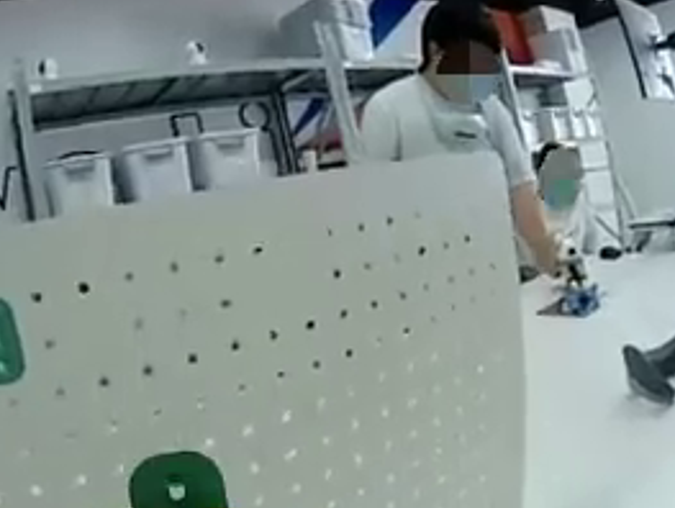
Distance of the spot at pixel (391, 147) from the lens? -> 1.67 m
Distance of the spot at pixel (157, 124) from the lens? -> 2.67 m
Distance of the spot at pixel (214, 255) from the lens? -> 0.30 m
Distance of the spot at pixel (196, 116) from the lens? -> 2.81 m
Distance of the spot at pixel (60, 147) from the lens? -> 2.35 m
Distance of the spot at pixel (57, 278) from the lens? -> 0.25 m
Tell me how far into the scene the spot at pixel (406, 147) sits, measured from the camera. -> 1.66 m
Let me check the distance from the spot at pixel (157, 124) to the spot at pixel (214, 255). -> 2.61 m
